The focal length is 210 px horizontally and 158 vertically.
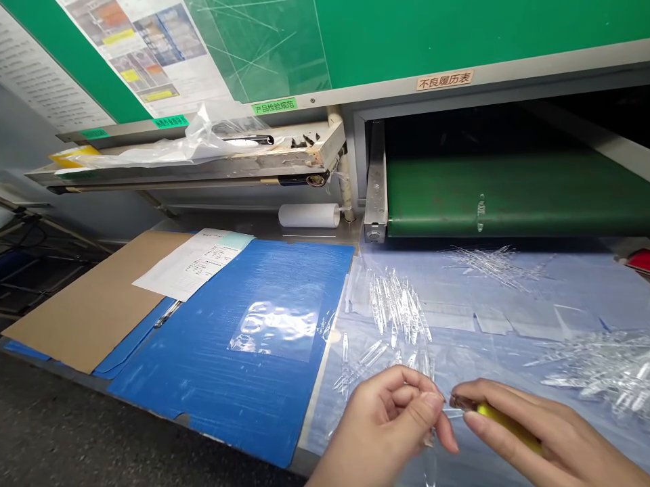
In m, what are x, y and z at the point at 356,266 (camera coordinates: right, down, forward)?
(0.072, 0.070, 0.491)

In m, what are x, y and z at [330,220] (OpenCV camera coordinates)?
(0.016, -0.082, 0.582)

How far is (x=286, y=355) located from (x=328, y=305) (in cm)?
13.7

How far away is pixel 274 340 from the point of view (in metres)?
0.40

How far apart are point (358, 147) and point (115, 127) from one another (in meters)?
0.58

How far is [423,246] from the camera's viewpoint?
0.51 metres

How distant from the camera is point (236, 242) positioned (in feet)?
2.15

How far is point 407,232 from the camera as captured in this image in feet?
1.35

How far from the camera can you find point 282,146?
1.373 feet

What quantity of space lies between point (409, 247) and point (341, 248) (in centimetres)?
16.5

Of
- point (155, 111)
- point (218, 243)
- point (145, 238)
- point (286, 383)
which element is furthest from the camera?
point (145, 238)

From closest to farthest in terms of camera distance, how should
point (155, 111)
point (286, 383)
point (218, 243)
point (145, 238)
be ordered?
point (286, 383)
point (155, 111)
point (218, 243)
point (145, 238)

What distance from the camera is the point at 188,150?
315 millimetres

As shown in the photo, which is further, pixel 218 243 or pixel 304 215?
pixel 218 243

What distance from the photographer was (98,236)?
151.9cm

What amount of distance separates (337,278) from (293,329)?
0.16 metres

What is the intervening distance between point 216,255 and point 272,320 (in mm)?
323

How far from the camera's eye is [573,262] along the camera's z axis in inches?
17.11

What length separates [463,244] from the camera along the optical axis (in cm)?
49.5

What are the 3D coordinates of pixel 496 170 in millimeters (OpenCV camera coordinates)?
(377, -214, 480)

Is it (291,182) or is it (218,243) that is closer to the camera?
(291,182)

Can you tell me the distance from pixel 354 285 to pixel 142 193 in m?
0.88
